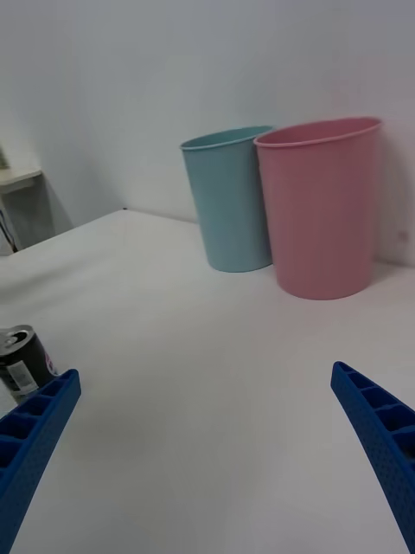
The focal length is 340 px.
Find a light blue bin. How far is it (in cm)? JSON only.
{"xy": [225, 183], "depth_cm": 53.0}
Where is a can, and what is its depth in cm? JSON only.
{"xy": [23, 364], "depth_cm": 35.7}
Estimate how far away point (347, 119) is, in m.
0.48
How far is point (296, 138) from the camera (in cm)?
51.8
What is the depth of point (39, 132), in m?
1.44
